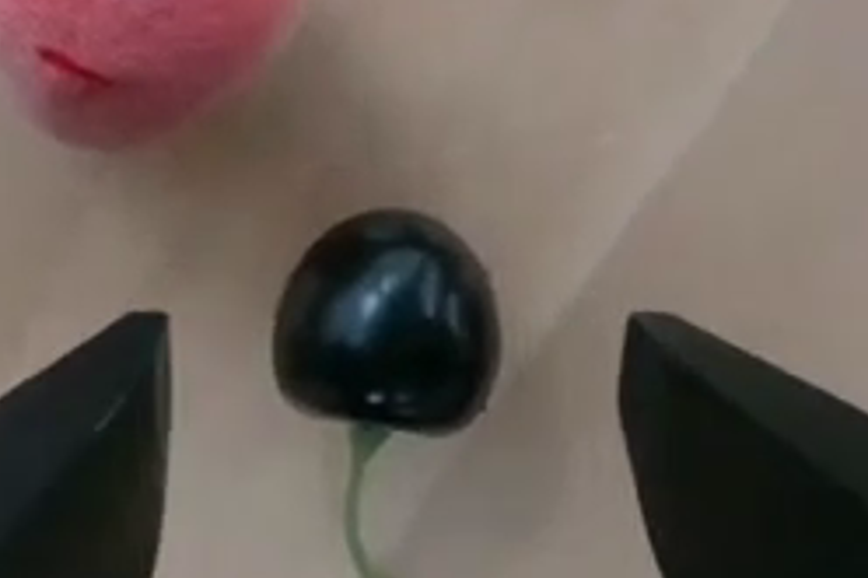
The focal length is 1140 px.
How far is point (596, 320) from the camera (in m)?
0.143
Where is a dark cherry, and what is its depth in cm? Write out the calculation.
Position in the image: (383, 320)
Edge pixels: (273, 376), (449, 433)
Size in pixels = √((449 - 273)² + (433 - 376)²) = 185 px
Real size ≈ 2.0 cm
Distance = focal length · real size / size in pixels = 1140 · 2.0 / 185 = 12.3 cm
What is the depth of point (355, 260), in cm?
12.2
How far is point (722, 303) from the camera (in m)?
0.144
